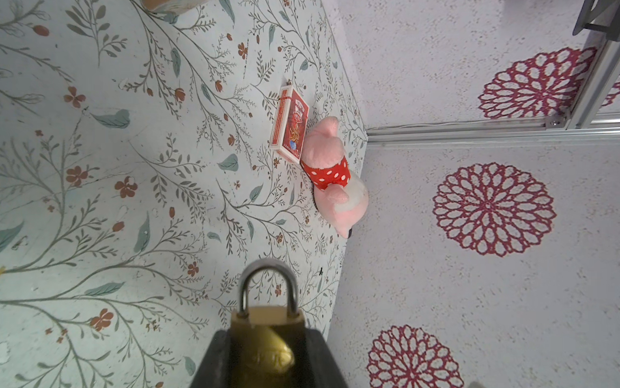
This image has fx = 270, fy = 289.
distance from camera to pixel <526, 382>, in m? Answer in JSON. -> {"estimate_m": 0.535}
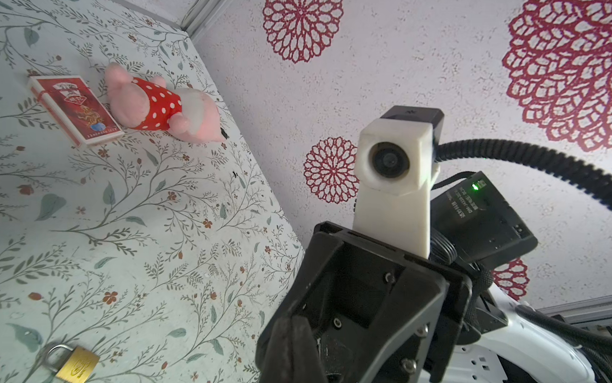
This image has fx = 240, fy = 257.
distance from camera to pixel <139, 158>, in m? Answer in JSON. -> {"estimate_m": 0.363}
